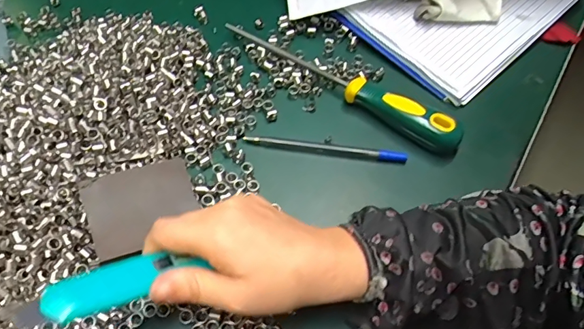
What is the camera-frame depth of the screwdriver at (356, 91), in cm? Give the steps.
Opposite edges: (225, 25), (459, 143)
True size across the view ≈ 24.2 cm
Size in the image = √((459 − 225)² + (143 − 25)²) = 262 px
Focal length ≈ 440 px
Distance = focal length × true size / size in the image = 440 × 24.2 / 262 = 40.6 cm
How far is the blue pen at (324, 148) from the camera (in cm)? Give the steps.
Opposite edges: (243, 140), (407, 158)
True size across the view ≈ 14.6 cm
Size in the image = √((407 − 243)² + (158 − 140)²) = 165 px
Distance = focal length × true size / size in the image = 440 × 14.6 / 165 = 38.9 cm
